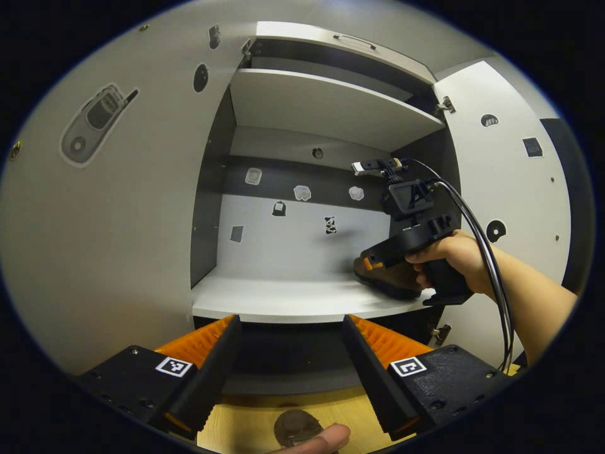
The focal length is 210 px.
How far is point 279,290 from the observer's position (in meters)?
0.338

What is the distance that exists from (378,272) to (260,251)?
11.14 inches

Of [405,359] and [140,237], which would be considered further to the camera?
[140,237]

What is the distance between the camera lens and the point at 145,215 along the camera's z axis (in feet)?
0.357

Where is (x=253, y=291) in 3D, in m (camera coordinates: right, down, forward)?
(-0.083, 0.123, 0.318)

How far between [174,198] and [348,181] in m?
0.468

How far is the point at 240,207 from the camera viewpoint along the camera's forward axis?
0.470 metres

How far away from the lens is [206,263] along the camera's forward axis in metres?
0.363

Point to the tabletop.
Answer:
[248, 422]

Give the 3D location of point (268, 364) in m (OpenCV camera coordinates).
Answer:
(-0.063, 0.315, 0.313)

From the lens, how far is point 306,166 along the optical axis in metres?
0.507

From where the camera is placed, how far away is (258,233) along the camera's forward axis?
484 mm

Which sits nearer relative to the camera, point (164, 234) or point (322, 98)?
point (164, 234)

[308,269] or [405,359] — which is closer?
[405,359]

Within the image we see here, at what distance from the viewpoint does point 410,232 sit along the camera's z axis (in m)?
0.227

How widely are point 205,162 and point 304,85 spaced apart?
0.251 metres

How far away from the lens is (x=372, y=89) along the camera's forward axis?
42.4cm

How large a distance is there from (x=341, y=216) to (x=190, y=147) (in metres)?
0.433
